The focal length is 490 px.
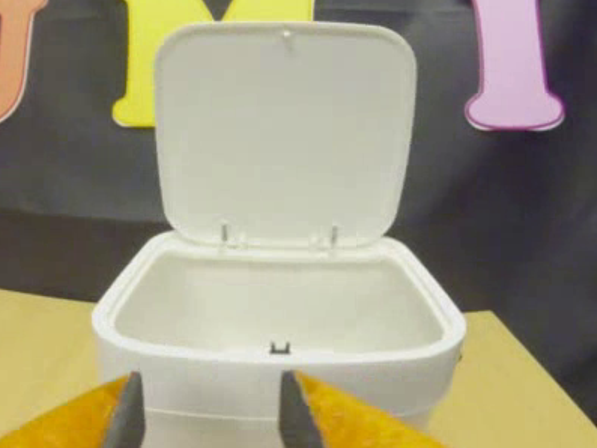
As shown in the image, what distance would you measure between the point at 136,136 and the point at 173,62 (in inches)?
17.35

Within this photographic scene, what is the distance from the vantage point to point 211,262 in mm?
390

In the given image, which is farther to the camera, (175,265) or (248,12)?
(248,12)

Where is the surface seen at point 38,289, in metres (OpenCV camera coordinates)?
(-0.486, 0.155, 0.812)

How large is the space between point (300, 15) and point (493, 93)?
33.3 centimetres

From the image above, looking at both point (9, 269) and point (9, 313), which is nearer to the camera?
point (9, 313)

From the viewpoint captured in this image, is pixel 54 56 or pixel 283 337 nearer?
pixel 283 337

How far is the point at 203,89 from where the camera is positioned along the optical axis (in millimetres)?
346

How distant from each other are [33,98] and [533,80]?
0.836 m

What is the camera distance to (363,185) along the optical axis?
1.265 ft

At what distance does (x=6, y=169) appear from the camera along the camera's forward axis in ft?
2.433

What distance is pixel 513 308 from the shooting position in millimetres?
806

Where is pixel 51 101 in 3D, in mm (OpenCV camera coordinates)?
(-418, -232, 716)

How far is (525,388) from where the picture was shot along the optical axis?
0.593 meters

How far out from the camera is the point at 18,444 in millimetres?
87

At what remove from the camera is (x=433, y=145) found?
28.24 inches

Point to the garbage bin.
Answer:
(278, 364)

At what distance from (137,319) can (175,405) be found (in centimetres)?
9.1
